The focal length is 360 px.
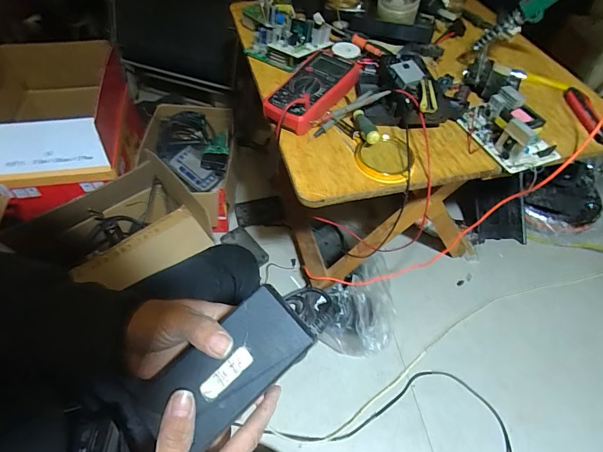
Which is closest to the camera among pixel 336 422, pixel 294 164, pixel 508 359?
pixel 294 164

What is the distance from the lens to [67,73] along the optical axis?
3.314ft

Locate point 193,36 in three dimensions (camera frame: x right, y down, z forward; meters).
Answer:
(-0.338, -0.593, 1.126)

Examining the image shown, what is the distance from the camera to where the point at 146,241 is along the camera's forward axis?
74.2 cm

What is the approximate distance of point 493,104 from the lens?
618 mm

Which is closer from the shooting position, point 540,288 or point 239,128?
point 540,288

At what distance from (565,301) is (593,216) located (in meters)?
0.32

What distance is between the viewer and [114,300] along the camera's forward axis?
1.131 ft

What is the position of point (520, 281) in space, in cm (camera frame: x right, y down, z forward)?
(63.8, 16.2, 105.0)

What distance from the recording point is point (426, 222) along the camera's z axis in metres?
1.11

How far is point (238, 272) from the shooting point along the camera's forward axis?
617 mm

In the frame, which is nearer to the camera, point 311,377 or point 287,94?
point 287,94

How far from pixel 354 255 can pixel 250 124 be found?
0.59 meters

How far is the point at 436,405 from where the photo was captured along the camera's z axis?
85.2cm

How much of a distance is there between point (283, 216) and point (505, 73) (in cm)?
69.8

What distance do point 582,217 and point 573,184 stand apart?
4.93 inches

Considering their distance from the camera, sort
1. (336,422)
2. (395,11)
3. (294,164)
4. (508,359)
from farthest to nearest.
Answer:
(508,359)
(336,422)
(395,11)
(294,164)

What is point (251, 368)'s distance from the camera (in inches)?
11.92

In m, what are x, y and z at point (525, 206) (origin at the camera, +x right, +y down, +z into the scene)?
(0.726, -0.063, 1.164)

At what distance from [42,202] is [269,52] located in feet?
2.25

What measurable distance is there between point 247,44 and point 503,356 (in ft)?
3.21

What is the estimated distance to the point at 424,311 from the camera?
1008 millimetres
